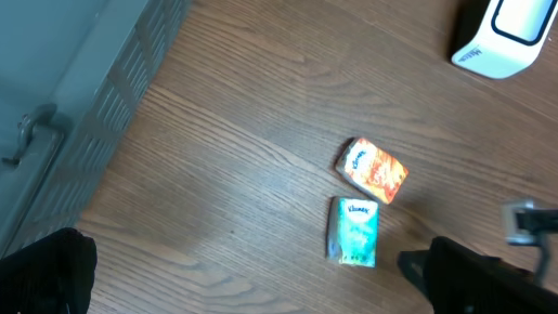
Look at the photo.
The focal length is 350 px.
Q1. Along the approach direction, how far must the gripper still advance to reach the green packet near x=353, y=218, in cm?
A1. 24.8 cm

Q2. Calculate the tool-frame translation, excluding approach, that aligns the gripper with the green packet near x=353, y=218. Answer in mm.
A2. Right by 112 mm, then down by 202 mm

